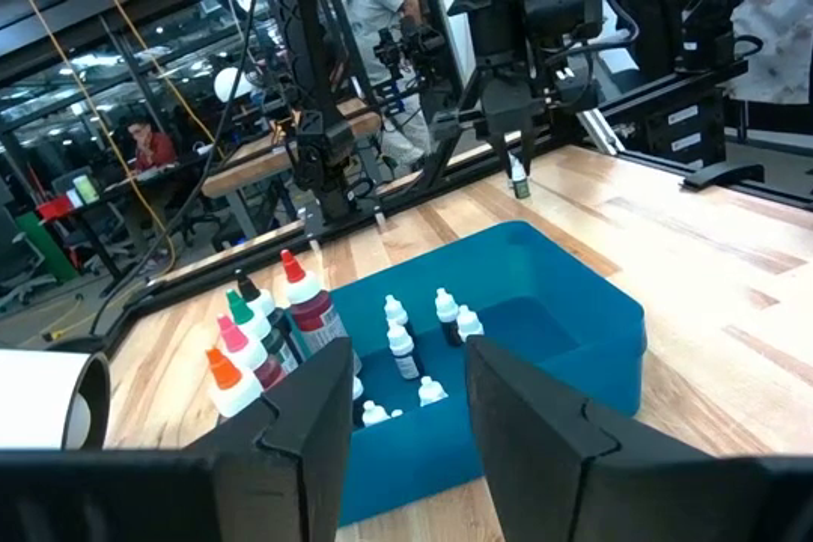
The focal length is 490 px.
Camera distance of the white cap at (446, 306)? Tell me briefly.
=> 15.5 inches.
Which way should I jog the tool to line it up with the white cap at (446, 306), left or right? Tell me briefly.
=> I'd say right.
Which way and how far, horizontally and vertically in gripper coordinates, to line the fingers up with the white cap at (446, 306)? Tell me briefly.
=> Shift 2.0 inches right and 4.0 inches down.
